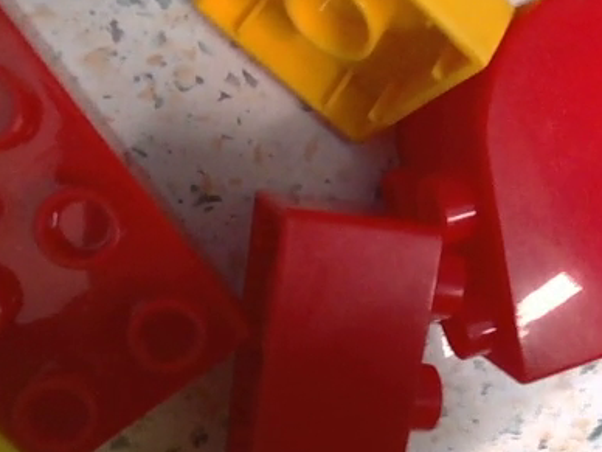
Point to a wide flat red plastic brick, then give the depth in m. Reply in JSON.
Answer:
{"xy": [16, 215], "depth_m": 0.073}

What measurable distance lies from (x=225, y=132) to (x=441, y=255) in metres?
0.04

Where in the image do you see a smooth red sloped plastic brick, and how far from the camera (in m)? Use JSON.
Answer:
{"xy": [542, 187], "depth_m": 0.071}

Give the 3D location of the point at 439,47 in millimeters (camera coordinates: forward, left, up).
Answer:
(71, -16, 21)

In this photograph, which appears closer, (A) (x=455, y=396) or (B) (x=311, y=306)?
(B) (x=311, y=306)

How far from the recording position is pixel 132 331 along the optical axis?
2.93 inches

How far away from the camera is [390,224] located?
6.9 centimetres

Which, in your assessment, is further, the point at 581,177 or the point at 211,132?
the point at 211,132

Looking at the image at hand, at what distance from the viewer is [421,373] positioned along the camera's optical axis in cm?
7.4

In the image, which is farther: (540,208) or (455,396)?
(455,396)

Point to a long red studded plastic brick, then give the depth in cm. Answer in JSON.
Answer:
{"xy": [325, 435], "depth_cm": 7.1}

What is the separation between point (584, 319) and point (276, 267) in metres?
0.04

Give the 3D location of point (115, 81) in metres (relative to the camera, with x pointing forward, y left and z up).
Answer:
(0.091, 0.026, 0.020)

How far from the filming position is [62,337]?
76 mm

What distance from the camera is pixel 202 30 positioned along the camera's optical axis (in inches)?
3.63

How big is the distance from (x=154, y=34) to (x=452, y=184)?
0.05 metres

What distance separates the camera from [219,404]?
100 mm

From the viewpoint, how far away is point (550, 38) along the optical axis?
68 mm

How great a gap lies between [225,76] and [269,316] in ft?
0.14

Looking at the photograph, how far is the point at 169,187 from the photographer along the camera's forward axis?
94 mm
